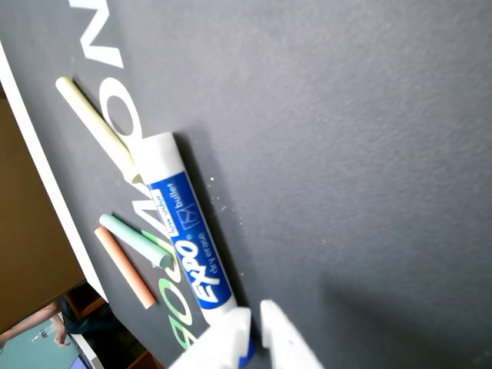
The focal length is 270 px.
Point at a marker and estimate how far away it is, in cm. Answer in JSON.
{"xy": [186, 230], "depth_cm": 11.4}
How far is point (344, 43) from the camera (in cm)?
6.1
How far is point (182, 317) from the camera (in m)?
0.199
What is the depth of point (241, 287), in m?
0.130
